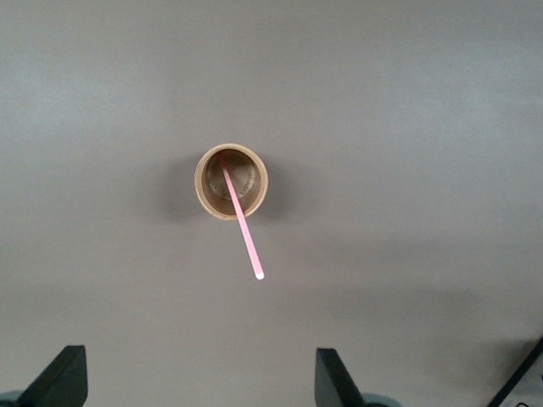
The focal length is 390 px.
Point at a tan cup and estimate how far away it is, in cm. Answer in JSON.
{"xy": [246, 170], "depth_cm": 52.9}
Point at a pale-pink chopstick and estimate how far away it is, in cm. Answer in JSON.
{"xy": [255, 263], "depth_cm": 35.9}
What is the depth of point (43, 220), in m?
0.554
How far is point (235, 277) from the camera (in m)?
0.566
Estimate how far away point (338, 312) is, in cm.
57.4
